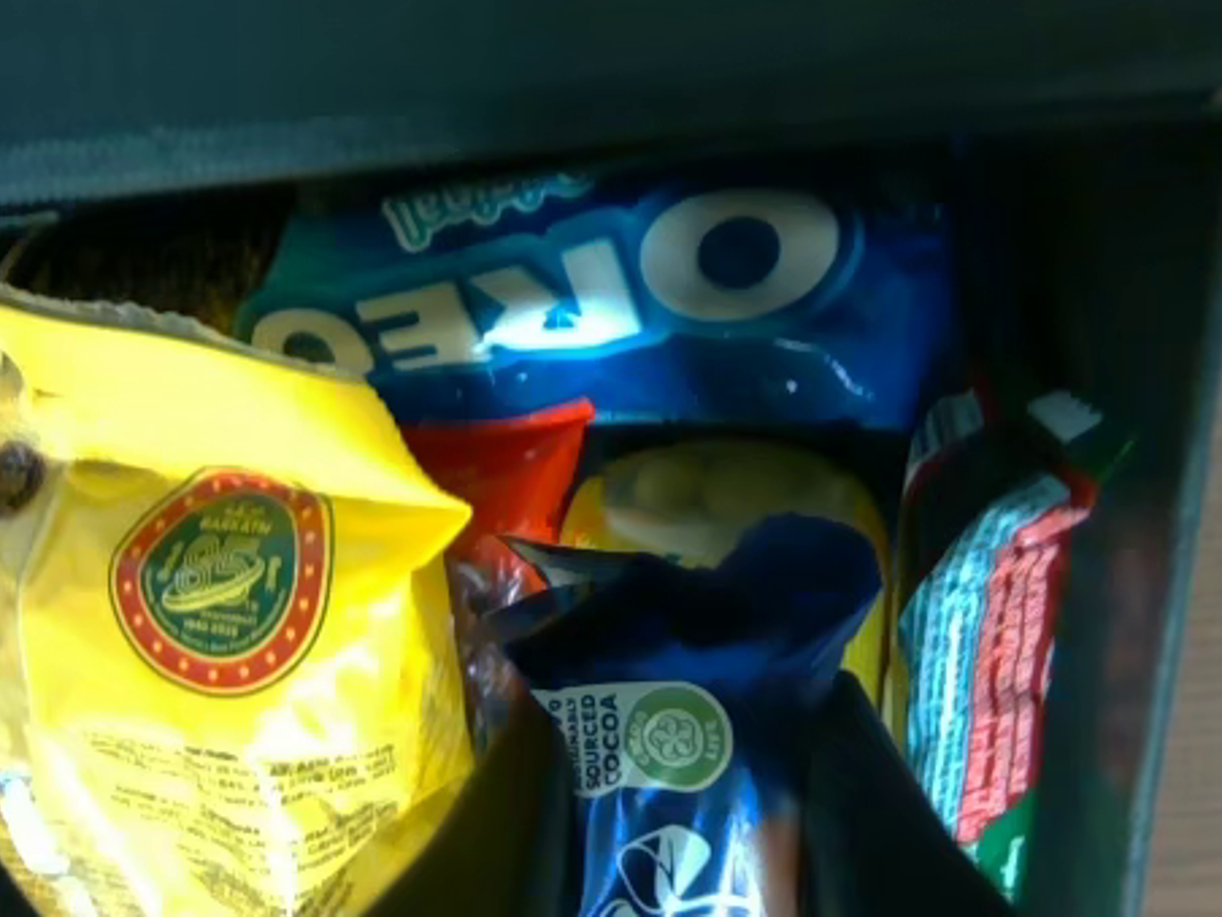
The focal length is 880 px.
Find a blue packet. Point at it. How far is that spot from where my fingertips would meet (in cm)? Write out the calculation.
Where the fingertips would meet: pixel (671, 748), depth ≈ 9.5 cm
Blue packet: pixel (720, 293), depth ≈ 13.1 cm
Forward = object depth - fingertip depth = 13.1 - 9.5 = 3.6 cm
Right of the fingertips ≈ 0.7 cm
Down from the fingertips ≈ -5.4 cm
Distance = √(forward² + right² + down²) = √(3.6² + 0.7² + (-5.4)²) = 6.5 cm
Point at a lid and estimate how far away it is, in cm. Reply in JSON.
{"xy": [82, 68], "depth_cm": 8.7}
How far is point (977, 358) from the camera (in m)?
0.14
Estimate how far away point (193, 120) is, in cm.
8.6
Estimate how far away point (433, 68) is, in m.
0.09
